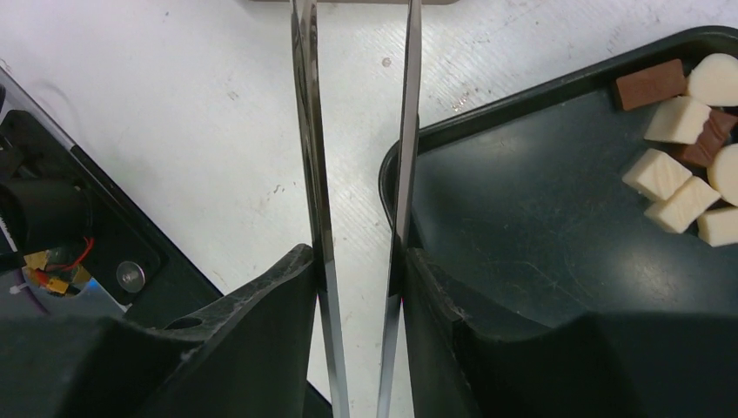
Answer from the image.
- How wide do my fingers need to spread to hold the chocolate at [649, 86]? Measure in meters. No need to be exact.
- 0.02 meters
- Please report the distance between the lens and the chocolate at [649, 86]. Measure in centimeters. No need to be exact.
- 23 centimeters
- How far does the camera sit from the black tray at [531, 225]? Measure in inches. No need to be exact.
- 11 inches
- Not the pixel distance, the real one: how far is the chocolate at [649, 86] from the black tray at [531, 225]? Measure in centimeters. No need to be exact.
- 11 centimeters
